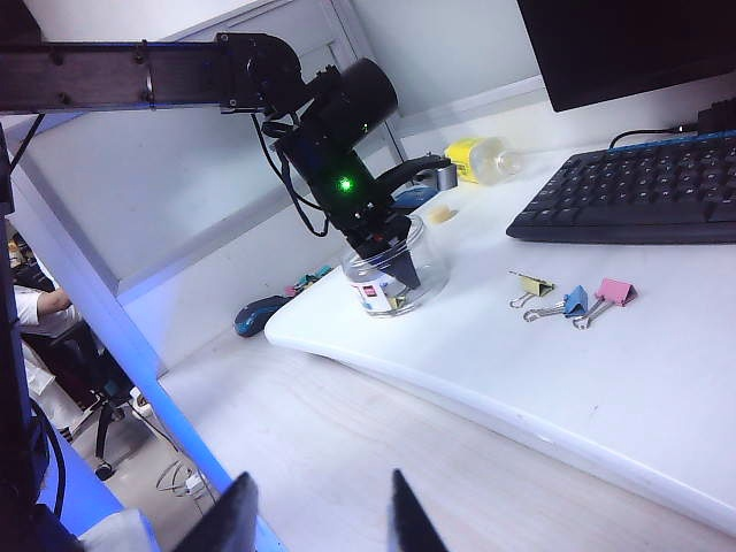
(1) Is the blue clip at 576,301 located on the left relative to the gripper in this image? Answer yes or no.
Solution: No.
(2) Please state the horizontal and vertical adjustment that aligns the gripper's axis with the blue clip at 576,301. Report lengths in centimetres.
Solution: It's 15.6 cm right and 14.3 cm down in the gripper's frame.
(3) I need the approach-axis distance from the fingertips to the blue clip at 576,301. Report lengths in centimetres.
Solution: 26.7 cm more.
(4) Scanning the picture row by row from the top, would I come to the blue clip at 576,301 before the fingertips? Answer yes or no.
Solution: Yes.
